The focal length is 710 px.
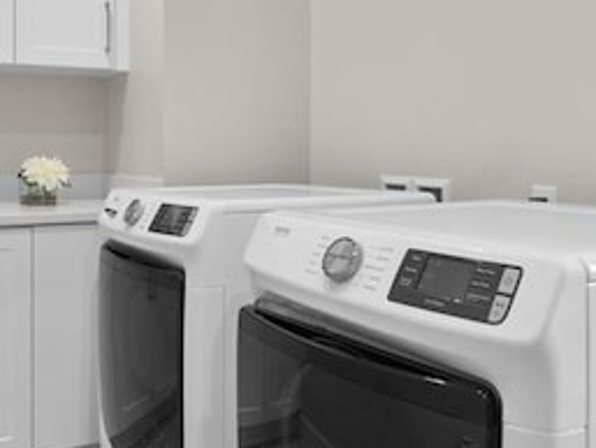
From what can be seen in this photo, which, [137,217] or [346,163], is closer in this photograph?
[137,217]

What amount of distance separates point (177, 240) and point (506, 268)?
2.93 feet

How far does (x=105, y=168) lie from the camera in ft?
9.78

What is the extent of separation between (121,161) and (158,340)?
4.11 ft

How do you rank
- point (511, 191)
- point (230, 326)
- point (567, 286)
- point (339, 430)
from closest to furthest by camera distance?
point (567, 286) < point (339, 430) < point (230, 326) < point (511, 191)

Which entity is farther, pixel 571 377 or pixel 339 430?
pixel 339 430

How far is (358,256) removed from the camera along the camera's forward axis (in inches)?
44.0

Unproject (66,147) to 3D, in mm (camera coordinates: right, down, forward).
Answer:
(-999, -326, 2904)

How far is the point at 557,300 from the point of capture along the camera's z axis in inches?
34.3

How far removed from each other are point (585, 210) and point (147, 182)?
61.0 inches

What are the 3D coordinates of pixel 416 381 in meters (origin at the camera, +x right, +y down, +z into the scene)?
(0.15, 0.20, 1.00)

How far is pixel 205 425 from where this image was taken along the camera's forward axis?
1.64 metres

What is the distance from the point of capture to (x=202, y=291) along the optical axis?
1.62 metres

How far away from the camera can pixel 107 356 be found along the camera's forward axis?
6.73 ft

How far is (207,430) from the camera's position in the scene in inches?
64.6

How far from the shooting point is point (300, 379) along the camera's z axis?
4.04 feet

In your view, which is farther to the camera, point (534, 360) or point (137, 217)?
point (137, 217)

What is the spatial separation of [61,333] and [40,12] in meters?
1.18

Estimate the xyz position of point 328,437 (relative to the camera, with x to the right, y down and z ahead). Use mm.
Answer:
(38, 327, 1176)

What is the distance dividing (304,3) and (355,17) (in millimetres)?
315

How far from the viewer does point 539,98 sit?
1.92 meters

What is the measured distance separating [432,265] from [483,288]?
0.09 m

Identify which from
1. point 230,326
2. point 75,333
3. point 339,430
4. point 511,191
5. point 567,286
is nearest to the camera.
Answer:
point 567,286
